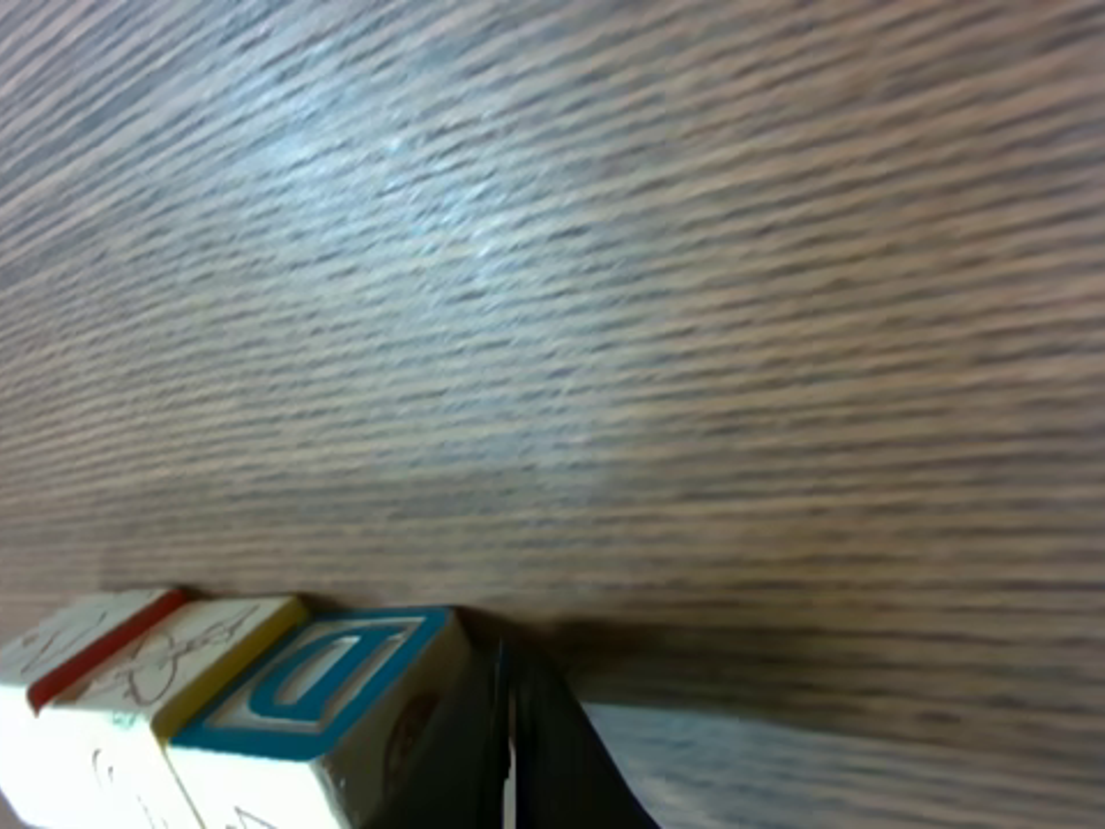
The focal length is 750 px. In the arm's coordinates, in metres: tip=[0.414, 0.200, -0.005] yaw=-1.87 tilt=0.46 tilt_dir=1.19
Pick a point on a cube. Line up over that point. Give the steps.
Cube: at (291, 751)
Going straight down, the gripper lands at: (532, 653)
Offset right in the image ~ -0.019 m
Offset up in the image ~ -0.002 m
Image right, in the arm's axes = (cos(yaw), sin(yaw)) = (cos(-1.87), sin(-1.87)) = (-0.295, -0.956)
Image up, in the arm's axes = (-sin(yaw), cos(yaw)) = (0.956, -0.295)
Move = offset right * image right + offset up * image up = -0.019 * (-0.295, -0.956) + (-0.002) * (0.956, -0.295) = (0.004, 0.019) m
New position = tip + move = (0.414, 0.200) + (0.004, 0.019) = (0.418, 0.219) m
Length of the move = sqrt(0.004**2 + 0.019**2) = 0.019 m
Lined up before moving (within 0.02 m)? 0.019 < 0.02, so yes
